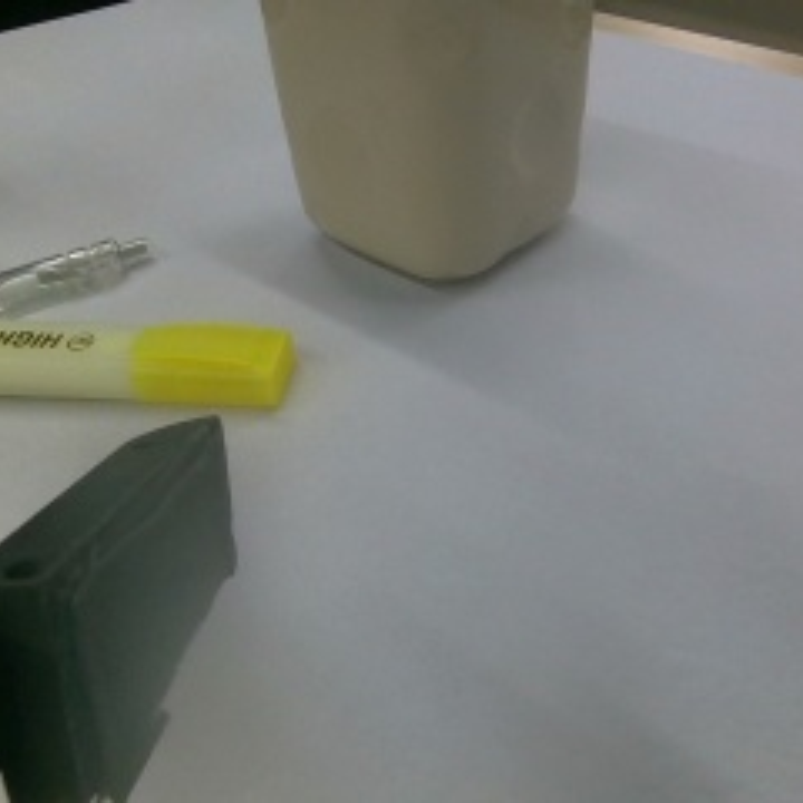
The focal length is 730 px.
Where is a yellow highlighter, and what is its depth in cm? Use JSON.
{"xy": [175, 363], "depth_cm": 19.4}
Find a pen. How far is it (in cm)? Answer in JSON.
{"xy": [81, 272], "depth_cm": 24.1}
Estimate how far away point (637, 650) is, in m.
0.15
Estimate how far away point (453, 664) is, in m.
0.14
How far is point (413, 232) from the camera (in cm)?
22.3
